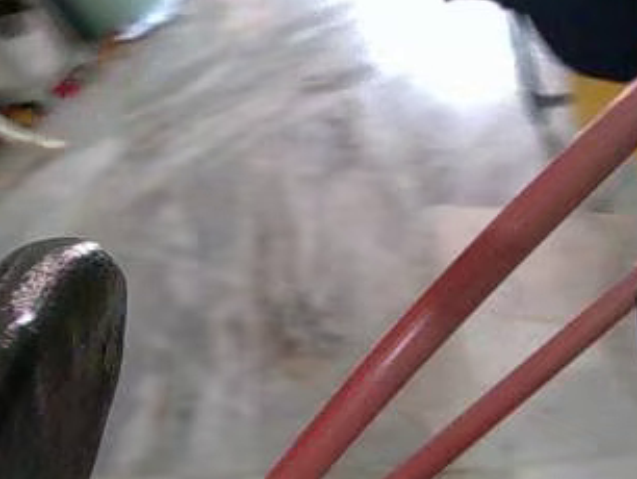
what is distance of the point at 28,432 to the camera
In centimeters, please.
7.1 centimeters
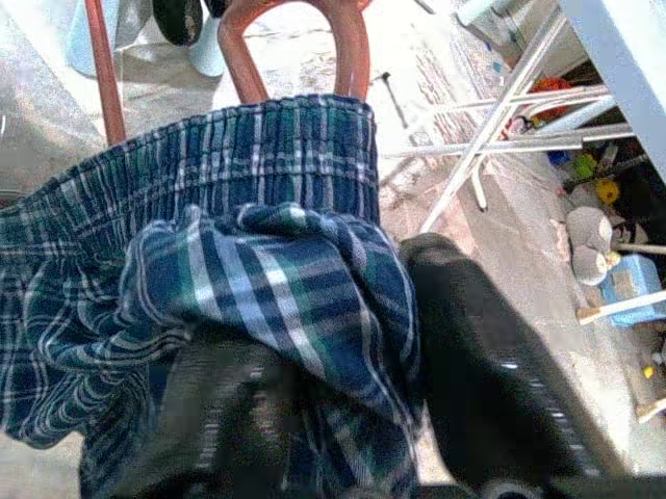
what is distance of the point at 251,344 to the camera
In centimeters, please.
6.1 centimeters
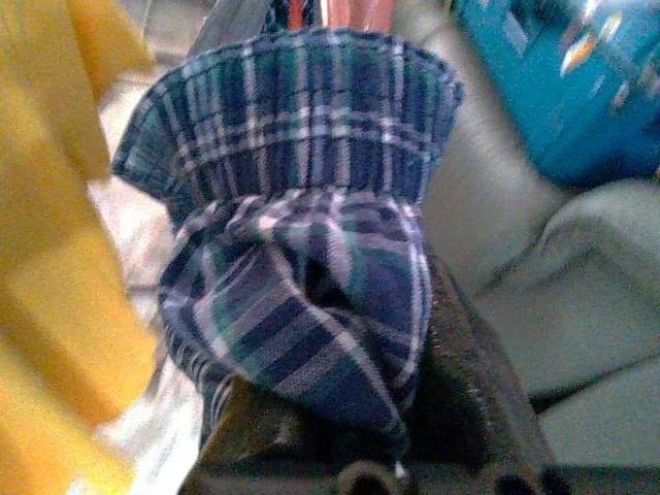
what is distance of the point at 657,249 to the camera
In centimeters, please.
46.9 centimeters
